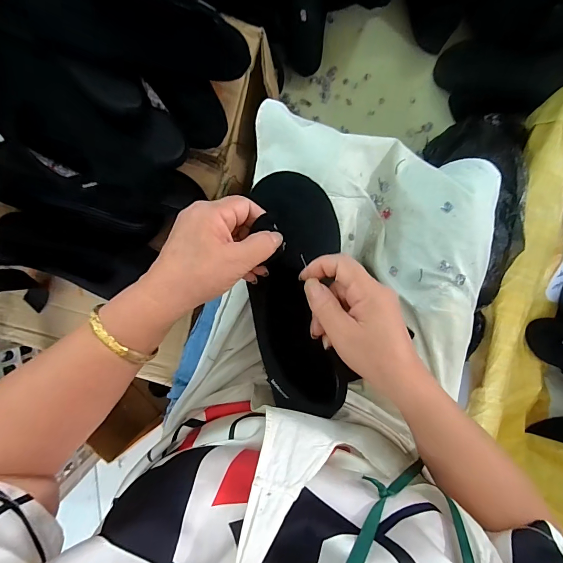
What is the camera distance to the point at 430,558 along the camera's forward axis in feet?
0.623

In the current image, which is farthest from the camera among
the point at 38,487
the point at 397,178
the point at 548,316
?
the point at 548,316

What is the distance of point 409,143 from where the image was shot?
0.813 m

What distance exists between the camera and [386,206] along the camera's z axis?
44.9cm

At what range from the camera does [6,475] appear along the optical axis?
268 mm

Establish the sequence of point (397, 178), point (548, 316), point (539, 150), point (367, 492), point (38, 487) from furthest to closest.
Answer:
point (548, 316), point (539, 150), point (397, 178), point (38, 487), point (367, 492)

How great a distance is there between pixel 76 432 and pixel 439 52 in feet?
3.020

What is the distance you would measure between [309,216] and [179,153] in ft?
0.788

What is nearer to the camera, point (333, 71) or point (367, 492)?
point (367, 492)

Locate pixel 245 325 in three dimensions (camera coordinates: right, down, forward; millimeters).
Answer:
(-39, 51, 405)

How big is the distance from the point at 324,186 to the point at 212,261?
158 millimetres

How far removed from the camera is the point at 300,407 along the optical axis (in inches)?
12.39

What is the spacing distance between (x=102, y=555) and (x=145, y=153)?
1.364 ft

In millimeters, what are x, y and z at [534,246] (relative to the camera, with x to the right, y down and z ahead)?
(439, -61, 568)

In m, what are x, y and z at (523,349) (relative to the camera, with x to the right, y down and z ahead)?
(0.538, 0.151, 0.715)

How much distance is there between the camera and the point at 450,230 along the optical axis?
385mm

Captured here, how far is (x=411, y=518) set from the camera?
0.222 meters

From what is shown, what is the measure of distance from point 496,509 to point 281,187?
1.136 feet

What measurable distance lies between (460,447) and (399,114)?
74.7cm

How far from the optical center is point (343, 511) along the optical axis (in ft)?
0.728

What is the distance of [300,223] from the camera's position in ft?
1.130

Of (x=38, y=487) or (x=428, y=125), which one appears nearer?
(x=38, y=487)
